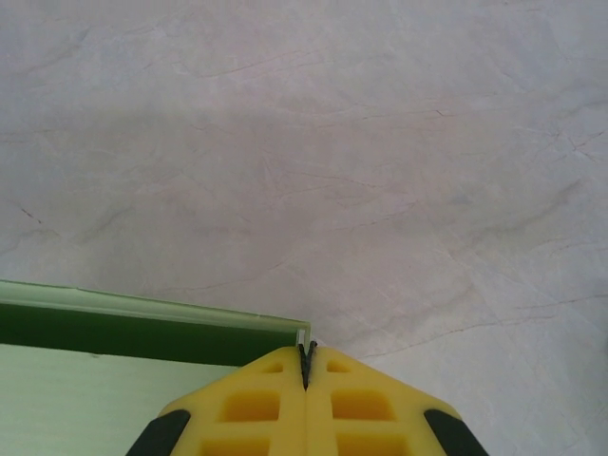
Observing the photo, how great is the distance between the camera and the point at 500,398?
204mm

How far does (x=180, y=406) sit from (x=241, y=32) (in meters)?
0.265

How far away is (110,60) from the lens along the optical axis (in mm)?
264

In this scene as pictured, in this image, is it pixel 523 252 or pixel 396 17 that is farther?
pixel 396 17

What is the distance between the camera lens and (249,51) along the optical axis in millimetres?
261

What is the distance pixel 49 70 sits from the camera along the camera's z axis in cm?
26.4

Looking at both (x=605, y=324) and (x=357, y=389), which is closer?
(x=357, y=389)

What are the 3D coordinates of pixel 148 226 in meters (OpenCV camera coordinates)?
(-0.095, -0.002, 0.234)

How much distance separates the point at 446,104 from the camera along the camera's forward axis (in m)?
0.246

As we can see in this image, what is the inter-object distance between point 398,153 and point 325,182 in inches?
2.01

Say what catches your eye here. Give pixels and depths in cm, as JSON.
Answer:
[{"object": "box", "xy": [114, 385], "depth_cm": 11.1}]

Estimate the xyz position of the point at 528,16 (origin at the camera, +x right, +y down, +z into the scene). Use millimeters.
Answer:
(161, -149, 259)

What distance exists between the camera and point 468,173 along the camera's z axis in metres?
0.234

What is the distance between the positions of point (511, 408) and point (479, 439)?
0.080 feet

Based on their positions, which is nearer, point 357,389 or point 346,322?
point 357,389

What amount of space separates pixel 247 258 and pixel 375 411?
6.45 inches

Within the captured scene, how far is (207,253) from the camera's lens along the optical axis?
22.9cm

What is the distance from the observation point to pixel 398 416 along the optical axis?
6.1cm
